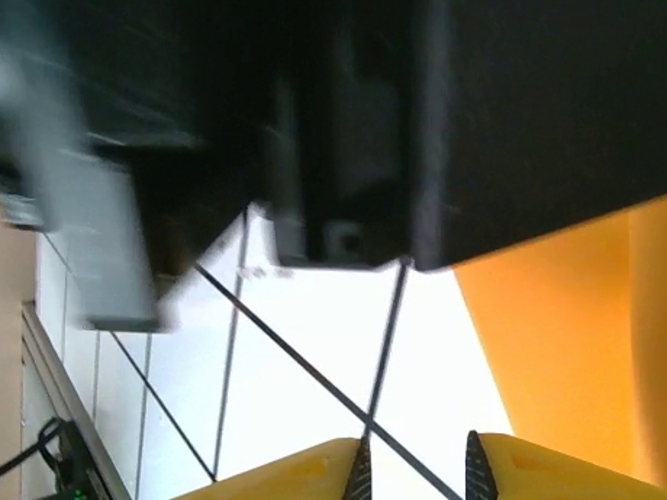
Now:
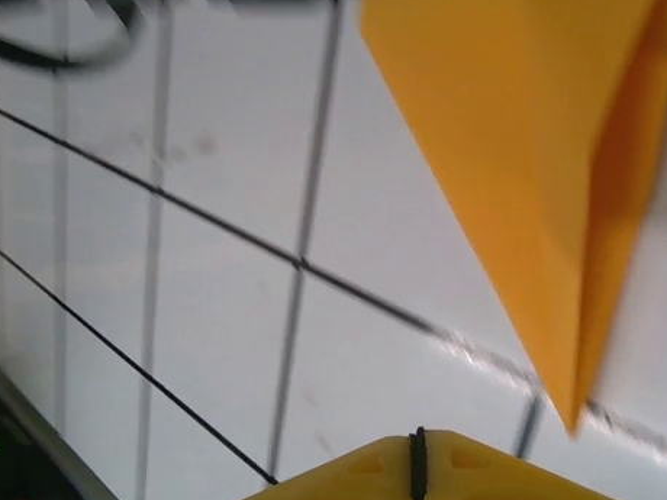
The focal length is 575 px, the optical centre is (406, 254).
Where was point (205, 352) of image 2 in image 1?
hidden
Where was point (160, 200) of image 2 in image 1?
[237, 311]
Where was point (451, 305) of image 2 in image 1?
out of view
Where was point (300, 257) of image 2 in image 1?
[369, 416]
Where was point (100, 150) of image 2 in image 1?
hidden
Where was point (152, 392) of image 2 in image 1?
hidden
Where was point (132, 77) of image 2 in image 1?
hidden
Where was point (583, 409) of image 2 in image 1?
out of view
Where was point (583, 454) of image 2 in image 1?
out of view
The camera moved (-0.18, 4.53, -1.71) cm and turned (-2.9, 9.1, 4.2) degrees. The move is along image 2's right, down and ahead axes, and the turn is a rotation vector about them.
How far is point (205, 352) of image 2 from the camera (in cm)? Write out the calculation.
Match in image 1: hidden, so can't triangulate
Estimated depth ≈ 26.3 cm
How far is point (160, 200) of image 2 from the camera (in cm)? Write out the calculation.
Match in image 1: (237, 311)
Lens distortion: small
Corrected for the turn = (237, 311) rotated by (2.9, -9.1, -4.2) degrees = (137, 301)
Shift in y = 301 − 200 = 101 px
Pixels from centre = 301 − 254 = 47 px
Depth = (focal length × move down − pixels from centre × move ahead) / shift = (575 × 4.53 − 47 × (-1.71)) / 101 = (2604.75 − (-80.37)) / 101 = 2685.12 / 101 = 26.6 cm
